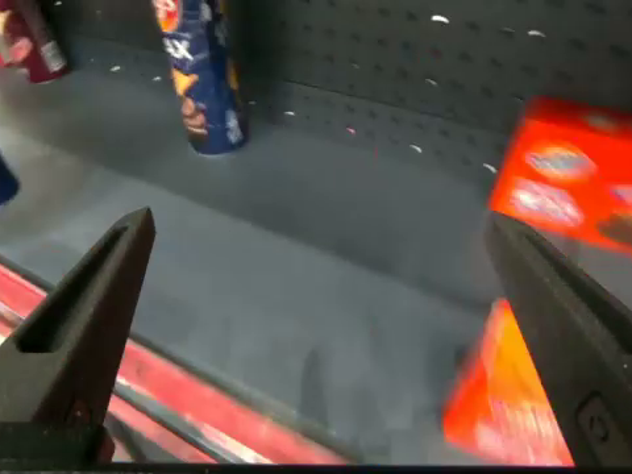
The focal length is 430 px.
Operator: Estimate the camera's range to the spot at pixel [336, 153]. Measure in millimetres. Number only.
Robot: 454
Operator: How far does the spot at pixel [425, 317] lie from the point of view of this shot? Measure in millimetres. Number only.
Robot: 334
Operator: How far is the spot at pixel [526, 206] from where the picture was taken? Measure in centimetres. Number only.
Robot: 38.6
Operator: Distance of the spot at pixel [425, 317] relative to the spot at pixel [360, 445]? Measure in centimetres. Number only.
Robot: 10.6
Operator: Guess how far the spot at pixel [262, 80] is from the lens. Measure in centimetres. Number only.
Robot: 49.7
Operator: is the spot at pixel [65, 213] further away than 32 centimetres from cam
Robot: Yes.
